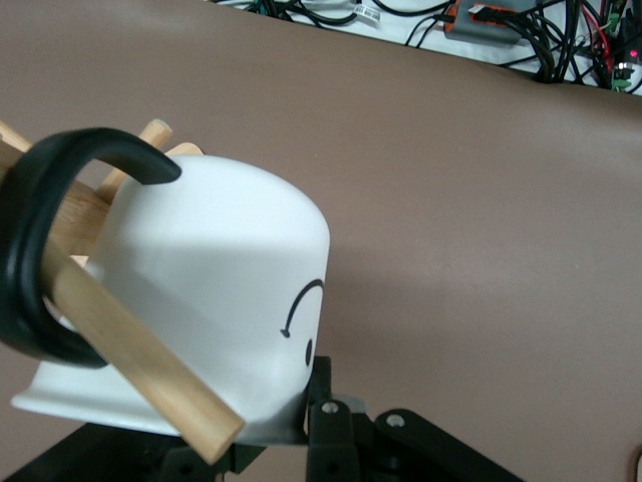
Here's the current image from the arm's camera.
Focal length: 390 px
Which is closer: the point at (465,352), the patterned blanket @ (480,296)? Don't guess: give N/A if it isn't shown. N/A
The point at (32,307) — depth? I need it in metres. 0.08 metres, roughly.
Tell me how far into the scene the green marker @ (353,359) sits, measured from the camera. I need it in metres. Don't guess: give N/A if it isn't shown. N/A
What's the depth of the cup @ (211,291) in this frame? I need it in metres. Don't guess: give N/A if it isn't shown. It's 0.11 metres away.
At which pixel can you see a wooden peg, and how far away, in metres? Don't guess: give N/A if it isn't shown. (120,332), 0.08 metres
